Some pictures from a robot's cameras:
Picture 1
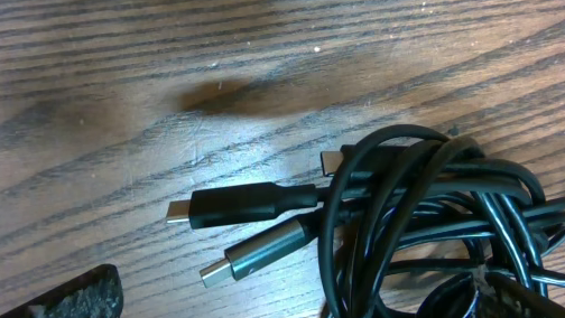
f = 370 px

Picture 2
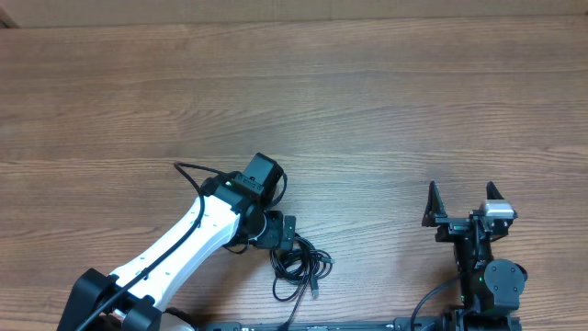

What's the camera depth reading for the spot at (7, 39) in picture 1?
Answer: roughly 105mm
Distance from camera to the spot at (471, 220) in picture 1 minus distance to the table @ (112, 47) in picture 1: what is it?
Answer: roughly 24mm
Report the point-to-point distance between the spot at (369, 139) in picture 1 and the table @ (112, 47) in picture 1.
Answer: roughly 79mm
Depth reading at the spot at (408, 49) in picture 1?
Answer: roughly 119mm
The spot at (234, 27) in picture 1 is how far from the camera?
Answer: roughly 110mm
